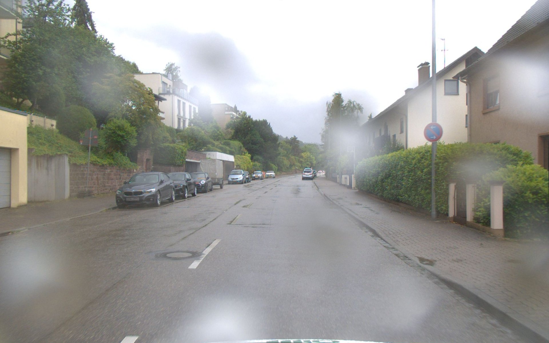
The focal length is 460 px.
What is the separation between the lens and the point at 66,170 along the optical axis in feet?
75.0

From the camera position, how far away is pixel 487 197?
11196mm

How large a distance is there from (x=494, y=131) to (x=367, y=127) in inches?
1497

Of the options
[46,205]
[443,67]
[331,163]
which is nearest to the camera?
[46,205]

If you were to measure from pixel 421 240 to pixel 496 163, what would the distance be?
5.09 meters

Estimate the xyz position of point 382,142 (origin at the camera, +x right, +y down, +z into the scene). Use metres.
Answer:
(10.22, -2.48, 45.71)

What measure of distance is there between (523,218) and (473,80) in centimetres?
1419

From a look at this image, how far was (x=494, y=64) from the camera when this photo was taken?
68.5 ft

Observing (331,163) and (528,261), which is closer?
(528,261)

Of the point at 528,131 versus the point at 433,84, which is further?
the point at 433,84

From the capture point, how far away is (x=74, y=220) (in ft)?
52.7

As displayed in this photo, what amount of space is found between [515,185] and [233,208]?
33.6 ft

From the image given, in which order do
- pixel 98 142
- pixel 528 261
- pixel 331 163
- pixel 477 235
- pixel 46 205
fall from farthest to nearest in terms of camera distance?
pixel 331 163 → pixel 98 142 → pixel 46 205 → pixel 477 235 → pixel 528 261

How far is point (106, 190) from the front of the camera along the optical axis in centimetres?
2772

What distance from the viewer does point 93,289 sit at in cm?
618

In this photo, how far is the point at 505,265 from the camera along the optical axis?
7.24 metres

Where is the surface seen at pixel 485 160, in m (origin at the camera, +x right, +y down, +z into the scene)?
(6.04, -0.24, 13.50)

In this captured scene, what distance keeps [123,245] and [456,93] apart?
1395 inches

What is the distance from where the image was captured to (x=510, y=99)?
63.5 feet

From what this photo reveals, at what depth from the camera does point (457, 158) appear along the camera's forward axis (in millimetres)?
13577

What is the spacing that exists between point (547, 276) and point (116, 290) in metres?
5.83

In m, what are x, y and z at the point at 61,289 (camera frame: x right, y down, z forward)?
(-2.92, 1.55, 6.19)

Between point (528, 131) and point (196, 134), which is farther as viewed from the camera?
point (196, 134)
